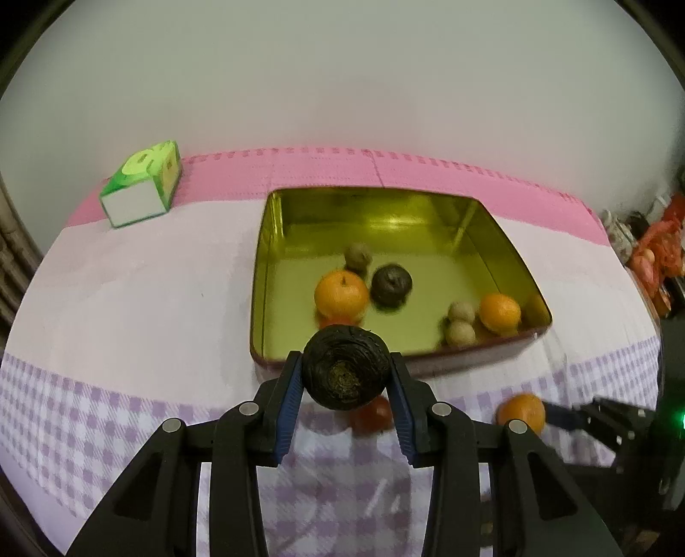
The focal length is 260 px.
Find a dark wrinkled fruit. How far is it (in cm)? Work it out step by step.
Pixel: (346, 362)
Edge pixels: (302, 365), (390, 369)
Apparent size = sqrt((390 - 302)^2 + (369 - 365)^2) = 88 px
Actual size ≈ 3.7 cm
Distance from the camera = focal length * actual size / apparent size = 260 * 3.7 / 88 = 10.9 cm
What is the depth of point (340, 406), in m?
0.105
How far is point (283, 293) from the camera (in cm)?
22.5
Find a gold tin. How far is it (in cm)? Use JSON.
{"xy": [450, 244], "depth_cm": 28.4}
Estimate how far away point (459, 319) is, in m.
0.203
